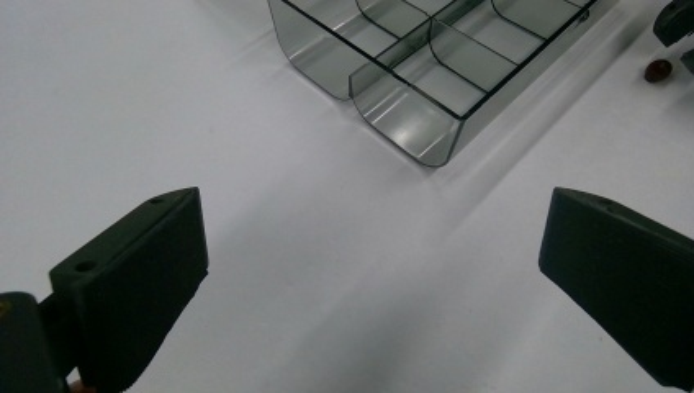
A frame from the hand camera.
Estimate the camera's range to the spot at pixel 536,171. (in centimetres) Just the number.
17.1
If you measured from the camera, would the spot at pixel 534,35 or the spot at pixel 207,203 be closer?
spot at pixel 207,203
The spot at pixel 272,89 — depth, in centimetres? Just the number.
20.3
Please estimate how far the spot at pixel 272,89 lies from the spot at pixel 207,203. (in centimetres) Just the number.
7.7
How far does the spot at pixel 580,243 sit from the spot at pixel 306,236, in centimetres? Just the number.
10.8
